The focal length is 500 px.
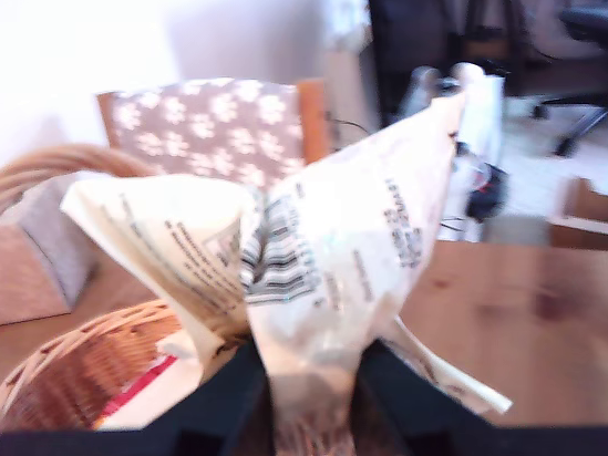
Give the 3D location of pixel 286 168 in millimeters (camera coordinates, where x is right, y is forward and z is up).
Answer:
(-21, 587, 70)

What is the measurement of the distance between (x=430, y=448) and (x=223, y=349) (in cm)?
6.4

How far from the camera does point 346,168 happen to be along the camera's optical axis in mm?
106

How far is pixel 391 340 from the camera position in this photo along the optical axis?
12.9cm

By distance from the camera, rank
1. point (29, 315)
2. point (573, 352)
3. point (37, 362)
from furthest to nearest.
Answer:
1. point (29, 315)
2. point (573, 352)
3. point (37, 362)

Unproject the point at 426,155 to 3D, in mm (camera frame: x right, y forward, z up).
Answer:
(26, 106, 15)

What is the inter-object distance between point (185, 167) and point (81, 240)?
0.18 meters

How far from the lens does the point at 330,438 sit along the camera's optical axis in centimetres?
10.7

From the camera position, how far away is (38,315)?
0.51m

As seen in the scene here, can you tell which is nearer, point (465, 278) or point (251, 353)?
point (251, 353)

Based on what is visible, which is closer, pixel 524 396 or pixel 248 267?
pixel 248 267

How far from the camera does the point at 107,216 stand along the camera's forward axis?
9.9cm

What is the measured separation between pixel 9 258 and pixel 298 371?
48.8 centimetres

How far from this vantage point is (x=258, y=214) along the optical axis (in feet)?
0.33

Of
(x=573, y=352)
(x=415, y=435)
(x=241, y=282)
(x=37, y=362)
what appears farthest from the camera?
(x=573, y=352)

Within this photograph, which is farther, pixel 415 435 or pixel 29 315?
pixel 29 315

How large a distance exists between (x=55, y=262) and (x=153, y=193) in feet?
1.50

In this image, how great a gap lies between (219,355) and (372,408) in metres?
0.04

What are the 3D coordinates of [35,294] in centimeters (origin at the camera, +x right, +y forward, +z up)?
(-26.9, 50.2, -6.7)

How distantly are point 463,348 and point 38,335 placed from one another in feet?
1.28

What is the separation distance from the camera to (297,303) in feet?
0.31

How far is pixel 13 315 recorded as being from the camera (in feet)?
1.67

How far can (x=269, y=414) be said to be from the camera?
0.344ft
